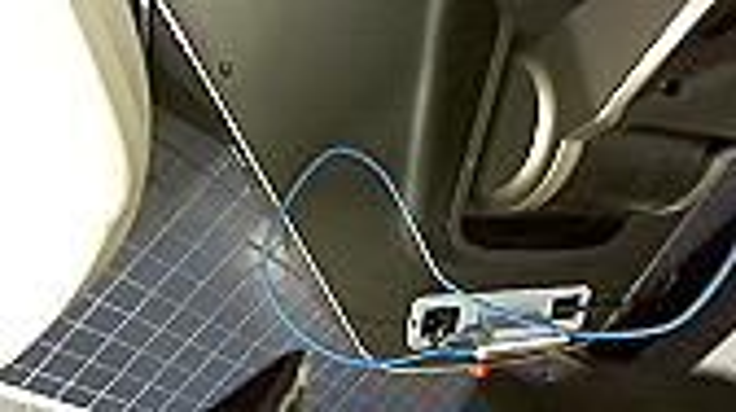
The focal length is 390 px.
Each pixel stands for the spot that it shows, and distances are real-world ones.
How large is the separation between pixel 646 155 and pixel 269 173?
0.255 meters

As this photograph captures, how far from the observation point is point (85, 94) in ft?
0.422

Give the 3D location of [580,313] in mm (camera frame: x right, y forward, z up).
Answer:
(238, 427, -105)

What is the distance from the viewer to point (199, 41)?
0.236 meters

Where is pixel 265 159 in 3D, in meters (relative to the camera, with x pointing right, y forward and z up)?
(-0.066, 0.267, 0.039)

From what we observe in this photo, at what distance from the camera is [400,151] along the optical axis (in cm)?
30.1

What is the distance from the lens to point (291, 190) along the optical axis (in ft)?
0.917

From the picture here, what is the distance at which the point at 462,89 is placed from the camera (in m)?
0.280

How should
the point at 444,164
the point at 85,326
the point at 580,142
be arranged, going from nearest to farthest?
the point at 580,142
the point at 444,164
the point at 85,326

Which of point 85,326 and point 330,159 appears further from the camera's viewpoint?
point 85,326

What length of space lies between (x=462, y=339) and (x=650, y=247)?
9.76 inches

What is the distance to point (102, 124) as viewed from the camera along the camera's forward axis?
13.3 cm

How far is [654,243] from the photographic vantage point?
0.436m

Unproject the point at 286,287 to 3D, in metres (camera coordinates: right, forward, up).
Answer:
(-0.132, 0.688, -0.122)

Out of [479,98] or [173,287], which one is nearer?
[479,98]

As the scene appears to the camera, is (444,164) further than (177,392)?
No

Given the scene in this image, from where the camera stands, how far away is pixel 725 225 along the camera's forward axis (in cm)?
103.9

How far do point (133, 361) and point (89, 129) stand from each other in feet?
2.115

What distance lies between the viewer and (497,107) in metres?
0.278

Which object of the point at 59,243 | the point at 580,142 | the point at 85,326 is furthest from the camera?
the point at 85,326

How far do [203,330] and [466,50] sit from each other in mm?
607

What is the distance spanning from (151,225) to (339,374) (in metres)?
0.451

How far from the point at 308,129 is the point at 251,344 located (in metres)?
0.552
